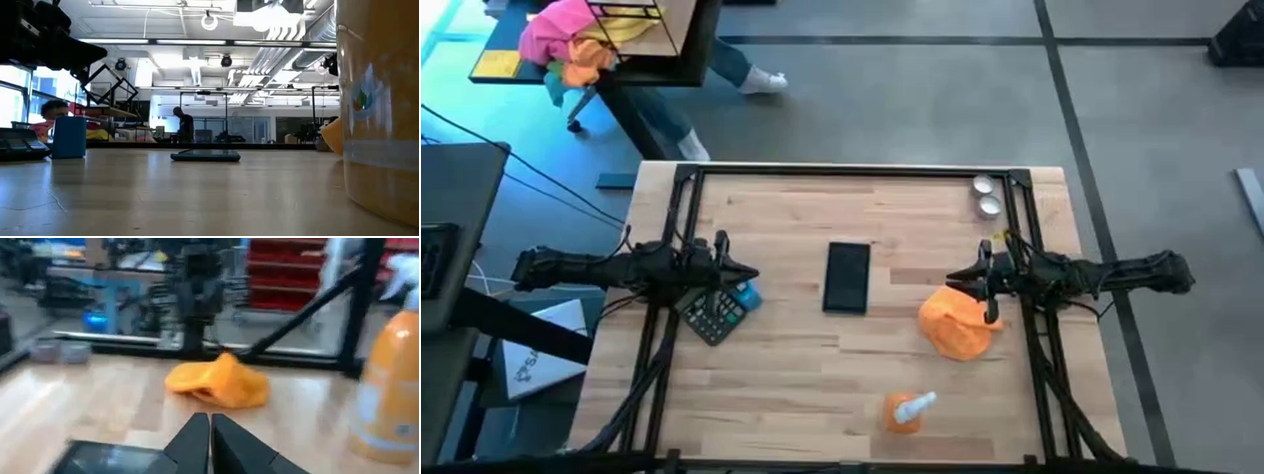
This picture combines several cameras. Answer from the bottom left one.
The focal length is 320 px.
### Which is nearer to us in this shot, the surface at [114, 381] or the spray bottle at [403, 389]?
the spray bottle at [403, 389]

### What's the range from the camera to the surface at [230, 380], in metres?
around 0.543 m

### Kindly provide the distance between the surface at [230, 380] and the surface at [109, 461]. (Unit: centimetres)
around 24.7 cm

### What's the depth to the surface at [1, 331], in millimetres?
around 2792 mm

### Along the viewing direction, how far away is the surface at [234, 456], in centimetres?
around 7.6 cm

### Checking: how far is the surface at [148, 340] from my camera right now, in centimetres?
around 81.5 cm

